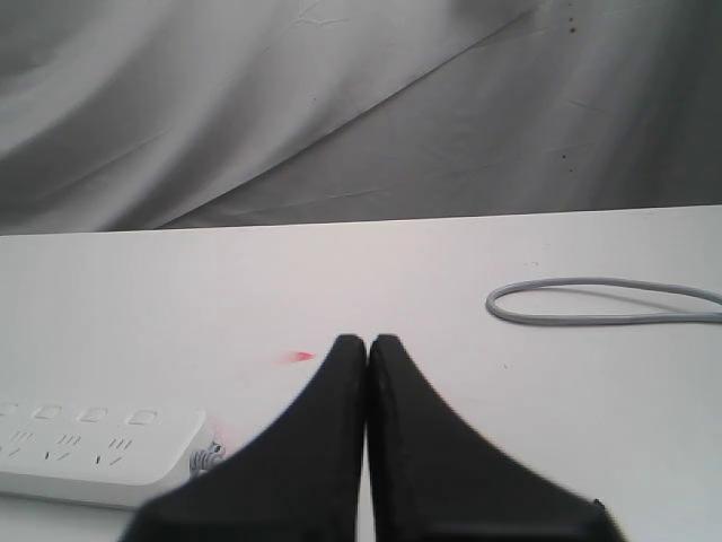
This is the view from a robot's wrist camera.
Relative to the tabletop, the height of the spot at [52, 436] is 0.03 m.
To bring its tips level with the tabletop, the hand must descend 0.20 m.
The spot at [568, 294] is 0.00 m above the tabletop.
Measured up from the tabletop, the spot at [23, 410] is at 0.03 m.
